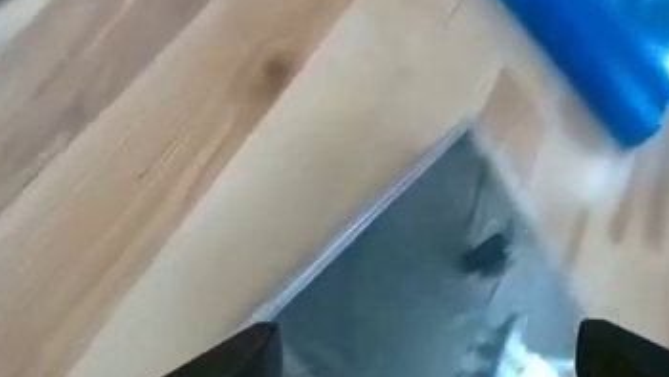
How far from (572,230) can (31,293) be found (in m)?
0.285

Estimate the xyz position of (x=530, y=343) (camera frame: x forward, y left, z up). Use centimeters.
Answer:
(29.6, -9.7, -7.7)

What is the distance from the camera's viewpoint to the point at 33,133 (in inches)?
7.98

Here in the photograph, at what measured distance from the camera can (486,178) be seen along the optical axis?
0.306m

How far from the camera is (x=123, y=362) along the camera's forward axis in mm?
198

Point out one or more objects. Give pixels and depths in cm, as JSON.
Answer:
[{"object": "grey cases", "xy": [431, 353], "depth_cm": 26.5}]

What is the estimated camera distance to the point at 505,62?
1.173 ft

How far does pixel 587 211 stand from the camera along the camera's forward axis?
0.370m

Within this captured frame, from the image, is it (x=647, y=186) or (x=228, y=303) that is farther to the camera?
(x=647, y=186)

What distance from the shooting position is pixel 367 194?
27.4 centimetres

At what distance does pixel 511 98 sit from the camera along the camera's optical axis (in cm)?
35.3

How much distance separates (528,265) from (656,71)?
0.167 metres

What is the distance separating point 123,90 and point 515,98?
0.222 m

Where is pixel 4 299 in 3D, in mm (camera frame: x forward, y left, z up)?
(185, 96, -33)

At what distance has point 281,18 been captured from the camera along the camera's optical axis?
0.891 ft

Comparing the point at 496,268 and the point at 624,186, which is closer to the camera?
the point at 496,268

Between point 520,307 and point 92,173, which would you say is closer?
point 92,173

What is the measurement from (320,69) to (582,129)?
199 millimetres
